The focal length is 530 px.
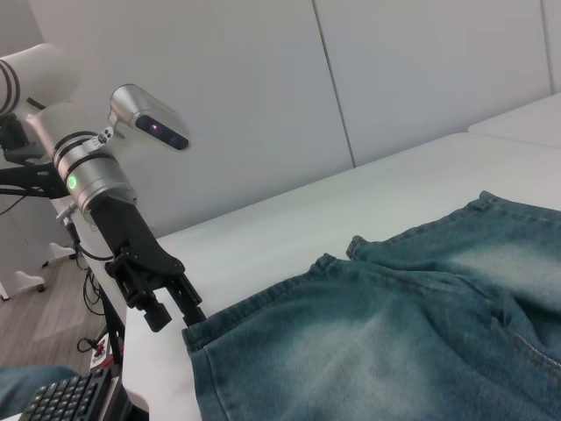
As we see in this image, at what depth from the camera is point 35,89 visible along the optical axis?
556 mm

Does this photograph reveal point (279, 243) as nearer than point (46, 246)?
Yes

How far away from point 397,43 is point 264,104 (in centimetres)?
24.0

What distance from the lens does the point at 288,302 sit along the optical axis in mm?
534

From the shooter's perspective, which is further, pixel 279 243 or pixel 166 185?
pixel 166 185

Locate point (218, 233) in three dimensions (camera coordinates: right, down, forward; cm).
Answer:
(-10.3, 3.3, 81.4)

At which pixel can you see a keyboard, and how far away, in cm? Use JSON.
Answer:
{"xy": [62, 400], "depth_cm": 48.6}

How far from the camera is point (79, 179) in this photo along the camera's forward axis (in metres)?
0.537

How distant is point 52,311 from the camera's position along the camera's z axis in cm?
266.5

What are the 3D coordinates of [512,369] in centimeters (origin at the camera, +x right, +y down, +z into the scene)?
(14.3, 10.0, 34.0)

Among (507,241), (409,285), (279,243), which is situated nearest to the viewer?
(409,285)

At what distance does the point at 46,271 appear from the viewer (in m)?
3.346

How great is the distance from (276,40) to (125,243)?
45.6 centimetres

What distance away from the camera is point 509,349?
0.350m

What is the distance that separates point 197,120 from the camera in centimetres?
83.9

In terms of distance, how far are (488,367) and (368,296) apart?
0.152m

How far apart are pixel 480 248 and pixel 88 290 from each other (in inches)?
101.19

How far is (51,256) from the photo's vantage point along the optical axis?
125.03 inches

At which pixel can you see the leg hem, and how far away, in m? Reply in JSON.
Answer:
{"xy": [197, 338], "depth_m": 0.515}
